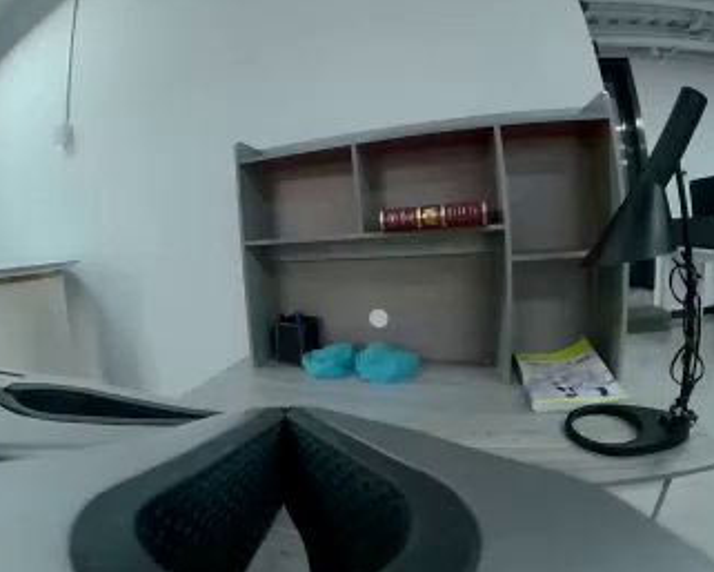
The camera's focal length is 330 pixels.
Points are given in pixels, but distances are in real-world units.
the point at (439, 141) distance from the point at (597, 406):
62.4 cm.
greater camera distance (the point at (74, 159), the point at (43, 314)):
The point at (74, 159).
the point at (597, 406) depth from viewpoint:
55.5 cm.
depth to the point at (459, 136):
70.9 cm.
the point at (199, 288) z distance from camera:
101.7 cm.
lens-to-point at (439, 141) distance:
73.0 cm.
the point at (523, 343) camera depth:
81.9 cm.
